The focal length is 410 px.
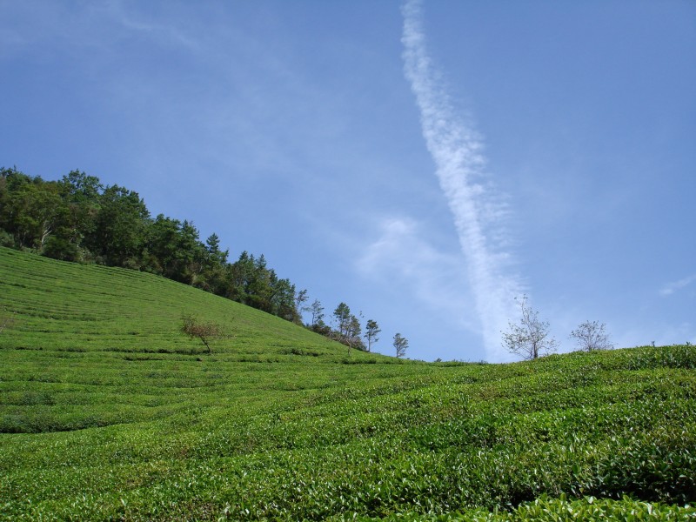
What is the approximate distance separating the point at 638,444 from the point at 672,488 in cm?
153

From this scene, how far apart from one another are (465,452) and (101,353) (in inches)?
2109

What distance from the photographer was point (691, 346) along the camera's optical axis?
2134 centimetres

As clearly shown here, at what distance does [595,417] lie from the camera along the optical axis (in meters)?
13.2

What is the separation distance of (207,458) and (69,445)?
12.0 meters

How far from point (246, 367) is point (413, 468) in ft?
151

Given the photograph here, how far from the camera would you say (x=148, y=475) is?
15.0 meters

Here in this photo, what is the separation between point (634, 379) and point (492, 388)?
231 inches

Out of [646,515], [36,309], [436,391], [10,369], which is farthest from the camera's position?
[36,309]

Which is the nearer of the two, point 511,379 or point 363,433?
point 363,433

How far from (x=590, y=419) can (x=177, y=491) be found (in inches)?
505

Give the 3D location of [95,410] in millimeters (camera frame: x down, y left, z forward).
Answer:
(12257, 20761, 33875)

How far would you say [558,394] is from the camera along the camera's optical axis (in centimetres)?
1714

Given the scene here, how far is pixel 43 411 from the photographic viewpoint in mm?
33344

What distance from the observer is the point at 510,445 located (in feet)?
39.5

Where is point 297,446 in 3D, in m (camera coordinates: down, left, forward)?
(7.55, 2.07, 16.77)

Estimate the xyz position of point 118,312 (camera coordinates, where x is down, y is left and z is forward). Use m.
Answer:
(9.48, 41.97, 75.50)

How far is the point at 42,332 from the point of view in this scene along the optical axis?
57.5m

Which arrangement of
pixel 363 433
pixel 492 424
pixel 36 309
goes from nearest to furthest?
pixel 492 424, pixel 363 433, pixel 36 309

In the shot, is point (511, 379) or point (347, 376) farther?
point (347, 376)

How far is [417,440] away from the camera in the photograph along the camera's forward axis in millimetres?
14219

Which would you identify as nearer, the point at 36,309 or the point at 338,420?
the point at 338,420

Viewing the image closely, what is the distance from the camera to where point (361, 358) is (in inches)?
2539
